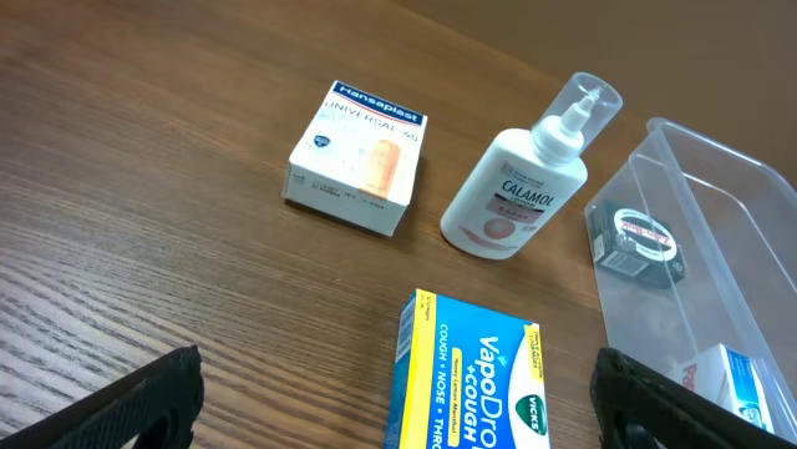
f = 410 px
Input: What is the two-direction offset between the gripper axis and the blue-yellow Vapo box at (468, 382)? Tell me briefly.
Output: Move 3.6 centimetres to the right and 8.9 centimetres down.
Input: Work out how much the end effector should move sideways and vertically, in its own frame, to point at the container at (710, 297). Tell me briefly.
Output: Go 17.1 centimetres to the right and 5.9 centimetres down.
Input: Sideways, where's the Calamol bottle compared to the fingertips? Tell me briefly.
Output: Just about 7.6 centimetres to the right.
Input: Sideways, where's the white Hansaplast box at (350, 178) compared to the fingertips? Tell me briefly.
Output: Just about 3.0 centimetres to the left.
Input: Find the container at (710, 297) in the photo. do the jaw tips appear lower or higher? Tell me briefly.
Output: The jaw tips are lower in the photo.
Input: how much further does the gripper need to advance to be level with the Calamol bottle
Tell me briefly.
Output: 15.7 centimetres more.
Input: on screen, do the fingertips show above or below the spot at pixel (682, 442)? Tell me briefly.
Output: In the picture, the fingertips are above the spot at pixel (682, 442).
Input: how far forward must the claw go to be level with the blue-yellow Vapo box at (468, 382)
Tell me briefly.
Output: Roughly 7.8 centimetres.
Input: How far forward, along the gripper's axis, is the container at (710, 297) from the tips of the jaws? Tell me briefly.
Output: 10.9 centimetres from the fingertips.
